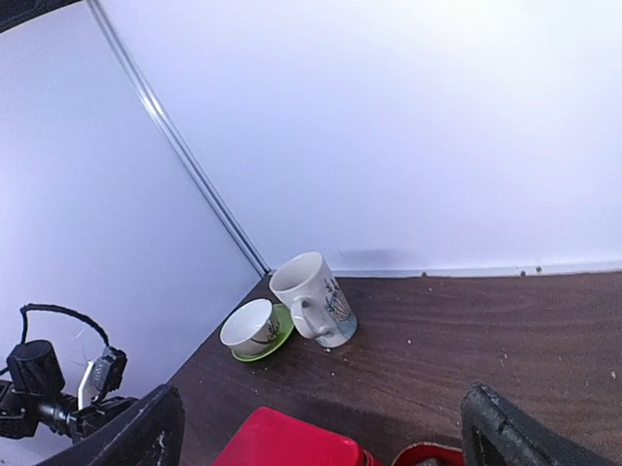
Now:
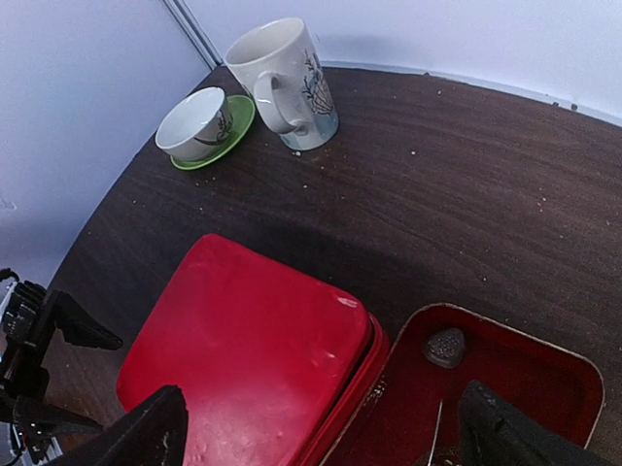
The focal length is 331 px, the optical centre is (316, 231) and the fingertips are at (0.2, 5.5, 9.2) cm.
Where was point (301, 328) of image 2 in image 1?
[320, 460]
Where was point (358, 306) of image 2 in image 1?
[354, 444]
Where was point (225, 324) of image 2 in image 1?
[271, 461]
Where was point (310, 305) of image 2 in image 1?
[326, 446]
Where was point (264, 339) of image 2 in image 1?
out of view
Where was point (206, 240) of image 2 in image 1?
[260, 410]
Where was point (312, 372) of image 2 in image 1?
out of view
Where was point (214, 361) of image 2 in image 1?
out of view
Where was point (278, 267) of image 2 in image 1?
[307, 425]
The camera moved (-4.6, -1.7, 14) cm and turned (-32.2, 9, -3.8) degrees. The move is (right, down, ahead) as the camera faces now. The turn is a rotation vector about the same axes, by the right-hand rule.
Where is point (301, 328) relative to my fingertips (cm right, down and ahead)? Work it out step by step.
Same point in image 1: (320, 460)
Lens distortion: too large to triangulate
Depth ≈ 20.1 cm
Right of the camera ≈ -0.9 cm
Down from the camera ≈ 6.1 cm
From the fingertips = (right, down, depth) - fingertips = (-0.9, 6.1, 20.1) - (0.2, 5.5, 9.2) = (-1.1, 0.6, 10.9) cm
If I closed now, would that point be between the fingertips? no
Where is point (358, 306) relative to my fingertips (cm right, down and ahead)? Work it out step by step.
Same point in image 1: (354, 444)
Lens distortion: too large to triangulate
Depth ≈ 19.6 cm
Right of the camera ≈ 2.6 cm
Down from the camera ≈ 4.6 cm
From the fingertips = (right, down, depth) - fingertips = (2.6, 4.6, 19.6) - (0.2, 5.5, 9.2) = (2.4, -0.9, 10.4) cm
If I closed now, would that point be between the fingertips? no
